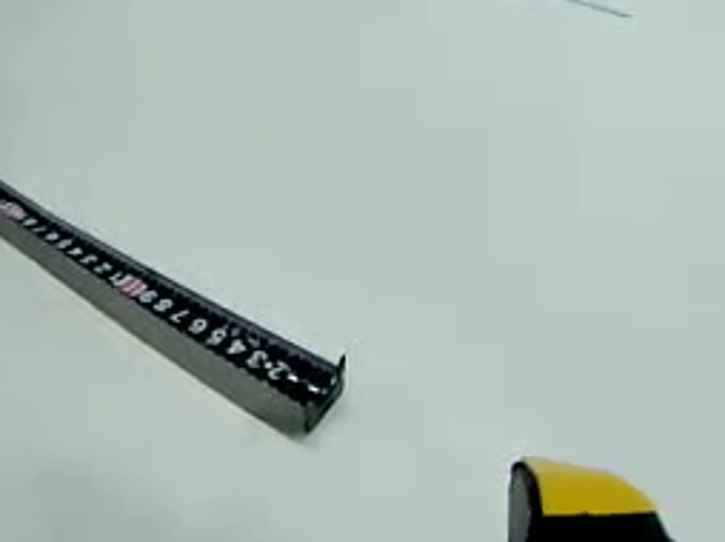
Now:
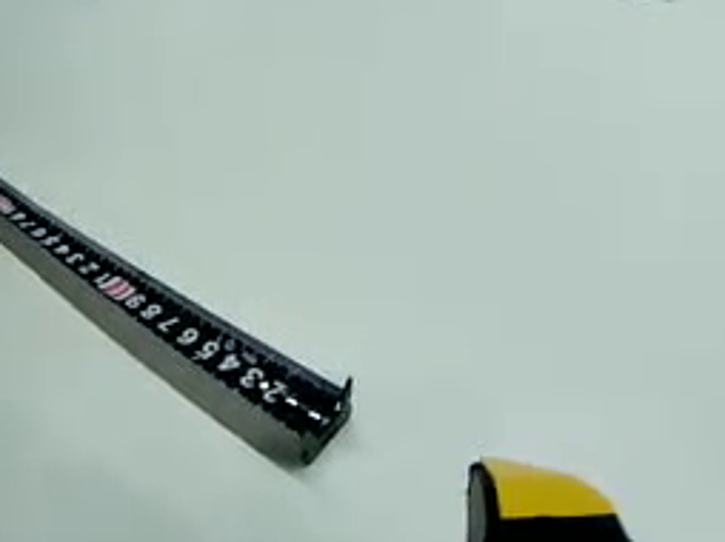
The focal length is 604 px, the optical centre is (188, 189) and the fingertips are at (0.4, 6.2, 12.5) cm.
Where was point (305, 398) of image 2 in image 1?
[304, 374]
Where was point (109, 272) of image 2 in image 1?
[122, 271]
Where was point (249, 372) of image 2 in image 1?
[254, 354]
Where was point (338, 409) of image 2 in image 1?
[333, 383]
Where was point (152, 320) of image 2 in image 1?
[165, 313]
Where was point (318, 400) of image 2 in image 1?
[315, 376]
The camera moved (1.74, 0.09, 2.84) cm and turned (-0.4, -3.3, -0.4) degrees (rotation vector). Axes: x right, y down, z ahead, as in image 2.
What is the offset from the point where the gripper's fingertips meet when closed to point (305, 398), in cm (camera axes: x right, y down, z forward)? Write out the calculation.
Same point in image 1: (304, 374)
Lens distortion: small
With the camera's turn undone = (304, 374) rotated by (0.4, 3.3, 0.4) degrees = (339, 373)
Parallax in x = 339 - 305 = 34 px
Pixels from centre = 339 - 188 = 151 px
Depth = (focal length · move right - pixels from centre · move ahead) / parallax = (604 · 1.74 - 151 · 2.84) / 34 = (1050.96 - 428.84) / 34 = 622.12 / 34 = 18.3 cm
Right of the camera ≈ 3.8 cm
Down from the camera ≈ 6.7 cm
Offset = (right, down, depth) - fingertips = (3.8, 6.7, 18.3) - (0.4, 6.2, 12.5) = (3.4, 0.5, 5.8) cm
Between the fingers? no
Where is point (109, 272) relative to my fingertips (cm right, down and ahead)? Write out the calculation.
Same point in image 1: (122, 271)
Lens distortion: small
With the camera's turn undone = (122, 271) rotated by (0.4, 3.3, 0.4) degrees = (157, 266)
Parallax in x = 157 - 109 = 48 px
Pixels from centre = 157 - 188 = -31 px
Depth = (focal length · move right - pixels from centre · move ahead) / parallax = (604 · 1.74 - (-31) · 2.84) / 48 = (1050.96 - (-88.04)) / 48 = 1139 / 48 = 23.7 cm
Right of the camera = (x - centre x) · depth / focal length = (109 - 188) · 23.7 / 604 = -3.1 cm
Down from the camera = (y - centre y) · depth / focal length = (272 - 189) · 23.7 / 604 = 3.3 cm
Offset = (right, down, depth) - fingertips = (-3.1, 3.3, 23.7) - (0.4, 6.2, 12.5) = (-3.5, -2.9, 11.2) cm
Between the fingers? no
